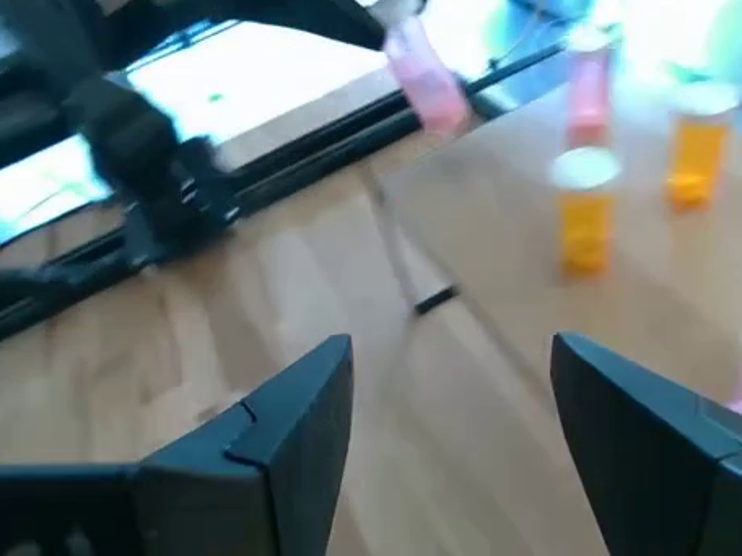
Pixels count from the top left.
Answer: to be horizontally centred in the photo, the white cap near [586, 168] moves left.
The pink bottle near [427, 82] lies, in relation to the white cap near [586, 168], on the left side of it in the image.
The way the white cap near [586, 168] must go, vertically in the frame, to land at the pink bottle is up.
